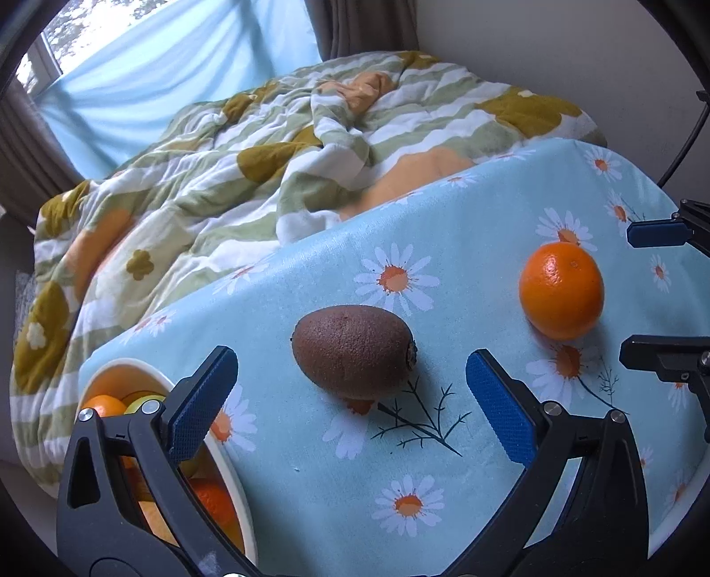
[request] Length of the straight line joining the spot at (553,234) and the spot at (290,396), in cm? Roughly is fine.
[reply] That's roughly 22 centimeters.
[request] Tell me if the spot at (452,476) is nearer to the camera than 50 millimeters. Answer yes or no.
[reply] No.
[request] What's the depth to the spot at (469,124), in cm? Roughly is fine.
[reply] 46 centimeters from the camera.
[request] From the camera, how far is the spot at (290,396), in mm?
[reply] About 147 millimeters.
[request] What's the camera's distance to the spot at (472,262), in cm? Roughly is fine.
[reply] The depth is 17 centimeters.
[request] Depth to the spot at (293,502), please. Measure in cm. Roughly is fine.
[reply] Close to 11 centimeters.
